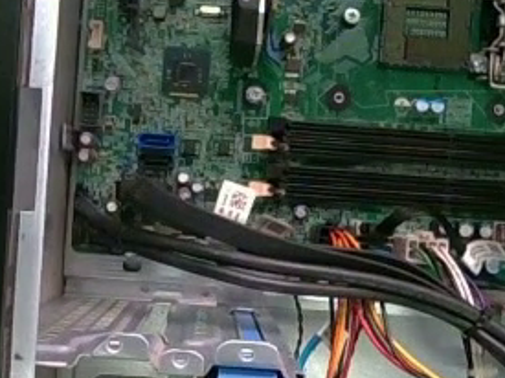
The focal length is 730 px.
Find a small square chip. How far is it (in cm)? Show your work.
Pixel: (184, 65)
Endpoints: (186, 48), (186, 98)
Apparent span = 98 - 48 = 50 px
Physical span ≈ 2.3 cm
Distance = focal length * physical span / apparent span = 730 * 2.3 / 50 = 33.6 cm
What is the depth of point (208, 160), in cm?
33.6
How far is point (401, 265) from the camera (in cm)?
28.2
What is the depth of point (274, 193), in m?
0.325
